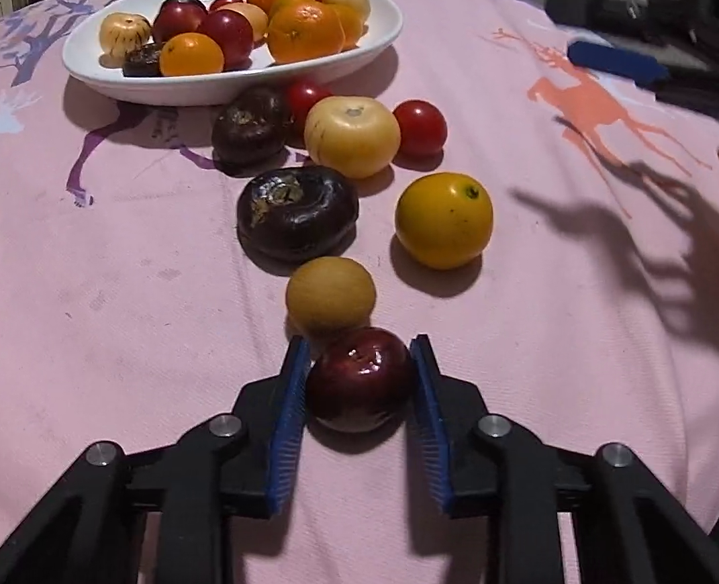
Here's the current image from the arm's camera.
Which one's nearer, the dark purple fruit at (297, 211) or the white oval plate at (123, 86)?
dark purple fruit

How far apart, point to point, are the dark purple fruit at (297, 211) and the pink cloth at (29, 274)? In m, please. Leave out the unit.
0.122

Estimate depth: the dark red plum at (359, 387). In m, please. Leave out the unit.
0.105

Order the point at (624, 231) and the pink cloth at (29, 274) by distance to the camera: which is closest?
pink cloth at (29, 274)

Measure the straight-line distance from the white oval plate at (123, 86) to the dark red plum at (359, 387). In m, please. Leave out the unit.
0.189

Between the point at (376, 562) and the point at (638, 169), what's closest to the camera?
point at (376, 562)

